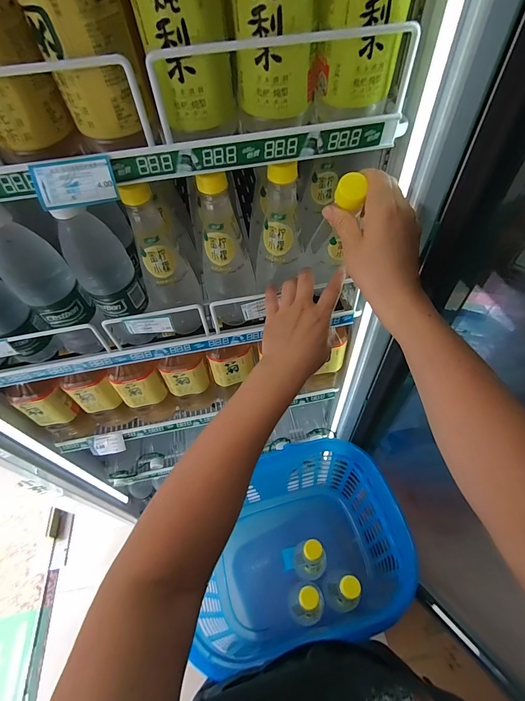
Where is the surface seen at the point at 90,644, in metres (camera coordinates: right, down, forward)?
(-0.111, 0.189, 0.213)

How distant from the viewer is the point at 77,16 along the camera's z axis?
0.218 meters

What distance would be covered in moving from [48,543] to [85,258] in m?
1.354

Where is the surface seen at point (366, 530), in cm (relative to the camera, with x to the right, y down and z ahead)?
(22.9, 39.9, 73.2)

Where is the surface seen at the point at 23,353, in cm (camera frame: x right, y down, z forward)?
(-32.5, 0.4, 44.9)

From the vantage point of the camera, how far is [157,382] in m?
0.599

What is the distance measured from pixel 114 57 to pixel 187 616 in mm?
413

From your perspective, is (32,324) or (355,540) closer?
(32,324)

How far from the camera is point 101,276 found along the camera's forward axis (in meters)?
0.380

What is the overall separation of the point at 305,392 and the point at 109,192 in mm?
532

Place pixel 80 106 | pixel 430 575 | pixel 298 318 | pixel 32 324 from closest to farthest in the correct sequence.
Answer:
pixel 80 106
pixel 298 318
pixel 32 324
pixel 430 575

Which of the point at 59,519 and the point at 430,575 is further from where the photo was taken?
the point at 59,519

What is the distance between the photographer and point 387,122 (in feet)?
0.989

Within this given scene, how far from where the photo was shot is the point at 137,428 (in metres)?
0.672

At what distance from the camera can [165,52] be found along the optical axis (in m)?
0.242

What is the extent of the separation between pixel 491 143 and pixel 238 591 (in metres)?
0.860

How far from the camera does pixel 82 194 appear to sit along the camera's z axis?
0.927 ft

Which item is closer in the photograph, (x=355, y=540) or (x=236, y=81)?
(x=236, y=81)

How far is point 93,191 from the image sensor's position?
28.3 cm

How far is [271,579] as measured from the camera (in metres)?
0.788

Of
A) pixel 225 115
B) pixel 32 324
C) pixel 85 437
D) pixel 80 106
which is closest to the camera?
pixel 80 106

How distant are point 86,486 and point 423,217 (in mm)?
823
